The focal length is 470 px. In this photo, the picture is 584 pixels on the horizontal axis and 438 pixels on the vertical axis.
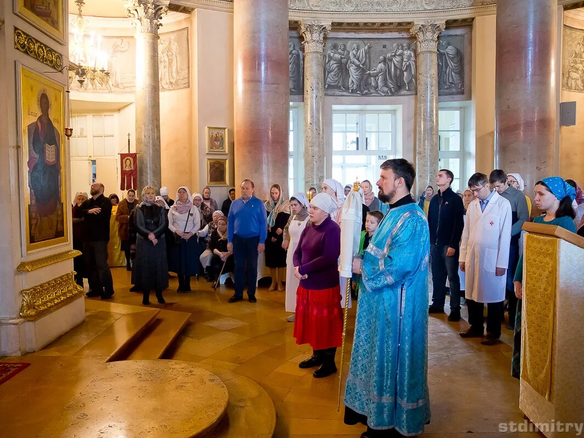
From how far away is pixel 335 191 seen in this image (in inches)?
238

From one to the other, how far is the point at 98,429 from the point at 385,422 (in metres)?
1.79

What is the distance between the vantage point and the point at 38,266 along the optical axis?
15.1ft

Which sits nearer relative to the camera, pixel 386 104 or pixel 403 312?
pixel 403 312

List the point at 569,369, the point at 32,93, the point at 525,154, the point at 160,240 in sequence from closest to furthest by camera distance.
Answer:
the point at 569,369 → the point at 32,93 → the point at 160,240 → the point at 525,154

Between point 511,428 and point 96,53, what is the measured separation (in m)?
10.9

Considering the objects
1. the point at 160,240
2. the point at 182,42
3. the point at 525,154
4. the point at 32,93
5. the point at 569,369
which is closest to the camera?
the point at 569,369

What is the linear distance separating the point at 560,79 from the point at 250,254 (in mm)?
11558

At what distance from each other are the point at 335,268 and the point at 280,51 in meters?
6.23

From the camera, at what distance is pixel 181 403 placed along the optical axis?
331cm

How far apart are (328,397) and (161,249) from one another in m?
3.88

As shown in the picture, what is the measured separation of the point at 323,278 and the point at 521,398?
5.97 ft

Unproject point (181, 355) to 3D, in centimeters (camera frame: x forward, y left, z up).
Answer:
(498, 119, -146)

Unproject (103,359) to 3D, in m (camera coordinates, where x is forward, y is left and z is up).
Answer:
(4.24, 1.73, -1.29)

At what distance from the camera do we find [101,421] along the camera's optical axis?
300cm

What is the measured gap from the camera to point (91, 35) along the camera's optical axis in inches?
411

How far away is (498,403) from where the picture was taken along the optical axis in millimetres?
3722

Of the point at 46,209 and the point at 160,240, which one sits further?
the point at 160,240

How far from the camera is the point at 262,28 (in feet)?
29.7

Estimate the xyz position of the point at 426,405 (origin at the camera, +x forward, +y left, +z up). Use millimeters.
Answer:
(3027, -870, -1205)

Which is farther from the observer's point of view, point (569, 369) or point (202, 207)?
point (202, 207)

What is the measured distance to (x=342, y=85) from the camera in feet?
49.0

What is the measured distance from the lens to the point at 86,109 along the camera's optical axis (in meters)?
14.4
